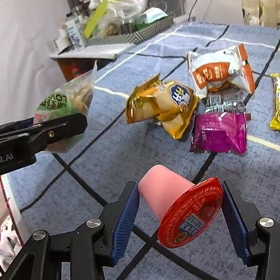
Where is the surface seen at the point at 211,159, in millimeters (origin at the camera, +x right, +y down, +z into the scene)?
(78, 22, 203)

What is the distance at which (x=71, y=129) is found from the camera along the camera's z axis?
16.0cm

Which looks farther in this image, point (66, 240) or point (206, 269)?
point (206, 269)

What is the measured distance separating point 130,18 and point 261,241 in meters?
0.733

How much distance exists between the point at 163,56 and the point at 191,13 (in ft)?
1.855

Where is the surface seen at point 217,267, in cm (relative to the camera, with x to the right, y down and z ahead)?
(5.9, 10.8, 12.7)

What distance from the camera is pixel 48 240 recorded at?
0.234 feet

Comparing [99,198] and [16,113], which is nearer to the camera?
[99,198]

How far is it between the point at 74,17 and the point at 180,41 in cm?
53.0

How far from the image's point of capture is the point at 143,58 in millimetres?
448

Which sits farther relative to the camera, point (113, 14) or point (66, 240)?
point (113, 14)

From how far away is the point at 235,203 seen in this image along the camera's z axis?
83mm

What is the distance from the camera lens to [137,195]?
0.118 meters

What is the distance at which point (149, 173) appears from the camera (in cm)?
12.1

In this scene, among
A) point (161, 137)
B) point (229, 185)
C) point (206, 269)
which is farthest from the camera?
point (161, 137)

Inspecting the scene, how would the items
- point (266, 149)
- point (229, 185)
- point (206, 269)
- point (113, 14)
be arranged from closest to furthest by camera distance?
1. point (229, 185)
2. point (206, 269)
3. point (266, 149)
4. point (113, 14)

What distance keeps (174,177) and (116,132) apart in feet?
0.610

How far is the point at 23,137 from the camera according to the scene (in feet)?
0.350

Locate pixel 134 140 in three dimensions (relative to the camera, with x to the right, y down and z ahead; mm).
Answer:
(-8, 1, 262)

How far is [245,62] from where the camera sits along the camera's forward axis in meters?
0.230

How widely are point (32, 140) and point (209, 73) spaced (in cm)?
21.5

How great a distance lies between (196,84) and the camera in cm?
24.6

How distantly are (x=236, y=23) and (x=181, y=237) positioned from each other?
34.26 inches
